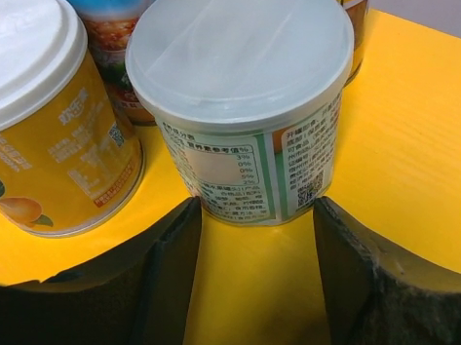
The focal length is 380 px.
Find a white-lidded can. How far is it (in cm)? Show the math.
Pixel: (240, 56)
Edge pixels: (129, 75), (338, 111)
Span in pixels = √((338 - 129)² + (111 - 75)²) = 212 px
Real span ≈ 6.2 cm
Depth = focal length × real span / span in pixels = 380 × 6.2 / 212 = 11.1 cm
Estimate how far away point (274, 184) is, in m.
0.126
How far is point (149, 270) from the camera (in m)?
0.083
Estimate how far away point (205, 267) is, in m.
0.143
